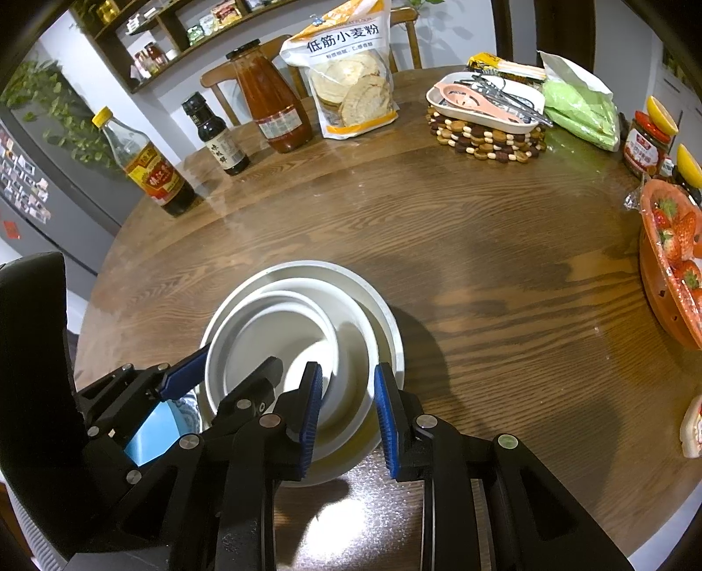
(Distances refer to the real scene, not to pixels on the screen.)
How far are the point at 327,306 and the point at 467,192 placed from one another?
19.0 centimetres

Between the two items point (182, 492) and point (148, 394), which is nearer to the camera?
point (182, 492)

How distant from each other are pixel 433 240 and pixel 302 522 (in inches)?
10.19

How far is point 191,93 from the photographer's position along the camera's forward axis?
892 mm

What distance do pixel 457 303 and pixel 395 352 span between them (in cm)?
8.7

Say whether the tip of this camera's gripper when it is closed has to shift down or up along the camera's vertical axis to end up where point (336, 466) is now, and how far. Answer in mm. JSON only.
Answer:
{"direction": "down", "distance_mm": 49}

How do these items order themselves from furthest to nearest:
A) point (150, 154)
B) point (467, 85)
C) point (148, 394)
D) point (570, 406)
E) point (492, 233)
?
point (150, 154)
point (467, 85)
point (492, 233)
point (570, 406)
point (148, 394)

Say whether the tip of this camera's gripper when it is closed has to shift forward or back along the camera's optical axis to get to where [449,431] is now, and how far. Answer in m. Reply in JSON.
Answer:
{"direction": "back", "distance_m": 0.055}

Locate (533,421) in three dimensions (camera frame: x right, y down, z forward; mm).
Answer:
(129, 84, 143)

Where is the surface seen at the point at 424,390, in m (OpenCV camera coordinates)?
(0.053, 0.063, 0.177)

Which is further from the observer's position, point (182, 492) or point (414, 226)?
point (414, 226)

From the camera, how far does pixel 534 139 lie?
22.3cm

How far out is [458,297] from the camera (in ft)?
0.650

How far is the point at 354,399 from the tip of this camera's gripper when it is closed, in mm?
20

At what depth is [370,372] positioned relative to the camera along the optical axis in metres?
0.135

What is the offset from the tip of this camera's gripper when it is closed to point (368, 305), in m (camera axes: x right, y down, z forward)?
(0.010, -0.033, 0.027)

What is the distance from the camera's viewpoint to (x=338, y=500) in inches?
6.19

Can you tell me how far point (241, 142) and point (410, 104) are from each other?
0.327 m

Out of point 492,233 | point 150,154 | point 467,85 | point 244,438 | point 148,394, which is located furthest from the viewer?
point 150,154

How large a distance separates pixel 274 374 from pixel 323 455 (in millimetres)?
51

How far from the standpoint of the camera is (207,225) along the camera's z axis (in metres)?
0.339

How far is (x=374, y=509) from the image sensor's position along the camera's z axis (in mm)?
148

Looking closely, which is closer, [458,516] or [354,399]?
[458,516]

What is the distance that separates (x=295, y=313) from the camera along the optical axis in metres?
0.165

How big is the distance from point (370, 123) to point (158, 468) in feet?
1.296

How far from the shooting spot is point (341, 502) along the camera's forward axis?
15.6 centimetres

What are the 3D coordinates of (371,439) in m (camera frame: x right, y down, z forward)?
(0.012, 0.070, 0.125)
